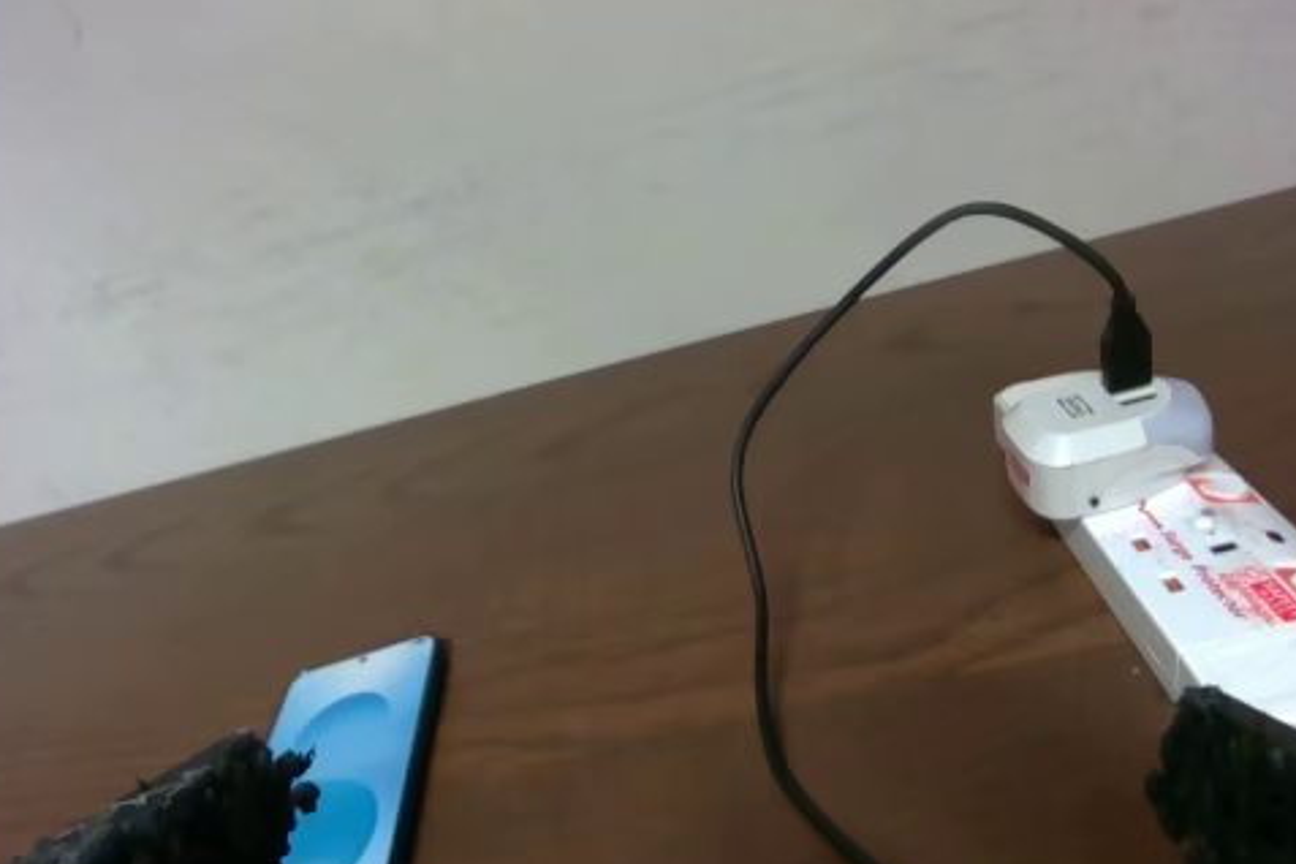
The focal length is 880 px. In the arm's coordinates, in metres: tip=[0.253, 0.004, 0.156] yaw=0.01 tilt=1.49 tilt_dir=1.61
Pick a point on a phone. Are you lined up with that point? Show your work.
Phone: at (360, 707)
Spot straight below the gripper: below the image
Error right in the image ≈ -0.191 m
Error up in the image ≈ 0.212 m
Image right, in the arm's axes = (cos(yaw), sin(yaw)) = (cos(0.01), sin(0.01)) = (1.000, 0.010)
Image up, in the arm's axes = (-sin(yaw), cos(yaw)) = (-0.010, 1.000)
Move = error right × image right + error up × image up = -0.191 × (1.000, 0.010) + 0.212 × (-0.010, 1.000) = (-0.193, 0.210) m
New position = tip + move = (0.253, 0.004) + (-0.193, 0.210) = (0.060, 0.214) m
Length of the move = √((-0.193)² + 0.210²) = 0.285 m
Lined up (within 0.02 m)? 0.285 ≥ 0.02, so no
